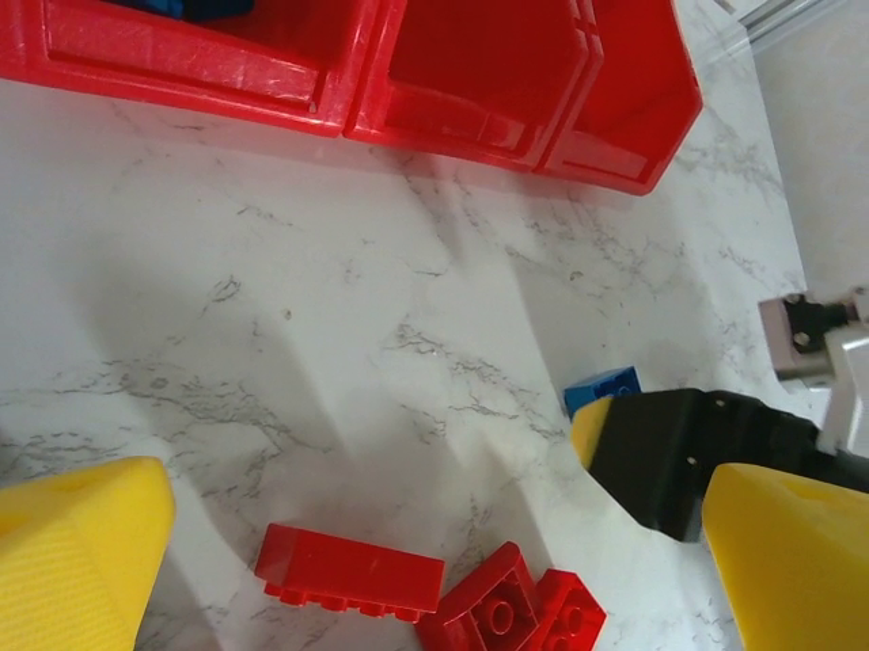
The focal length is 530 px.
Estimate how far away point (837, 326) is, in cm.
22.5
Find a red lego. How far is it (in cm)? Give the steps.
Position in the image: (333, 573)
Opposite edges: (258, 559), (438, 597)
Span in the image = √((438 - 258)² + (597 - 559)²) = 184 px
Actual span ≈ 6.9 cm
Depth = focal length · actual span / span in the image = 530 · 6.9 / 184 = 19.9 cm
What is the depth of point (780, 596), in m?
0.079
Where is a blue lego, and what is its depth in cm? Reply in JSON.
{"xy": [617, 383], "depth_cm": 31.8}
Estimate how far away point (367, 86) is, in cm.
21.9
